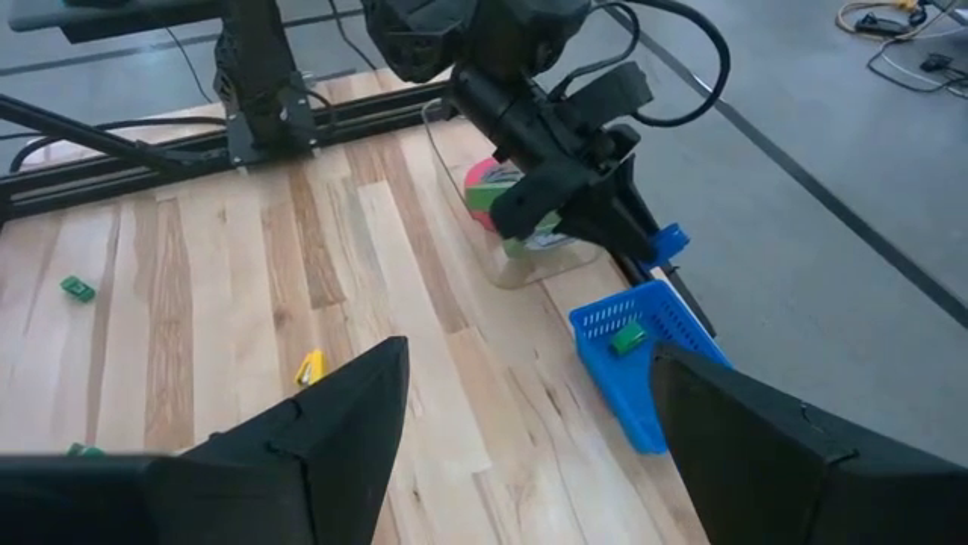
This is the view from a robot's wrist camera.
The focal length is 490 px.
Query: How far forward until the jaws are level with the blue slotted plastic basket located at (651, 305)?
Result: ~15.0 inches
Query: The blue slotted plastic basket, left of the hand or right of it?
Result: Right
